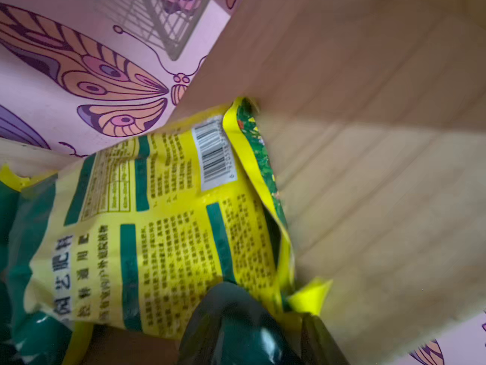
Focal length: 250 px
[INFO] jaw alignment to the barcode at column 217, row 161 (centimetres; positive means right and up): -2.1, 4.5
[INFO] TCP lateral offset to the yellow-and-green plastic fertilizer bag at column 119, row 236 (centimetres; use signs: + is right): -6.1
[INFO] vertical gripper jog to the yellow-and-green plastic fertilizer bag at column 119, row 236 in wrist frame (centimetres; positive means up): 2.1
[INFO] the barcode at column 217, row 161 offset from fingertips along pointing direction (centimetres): 4.8
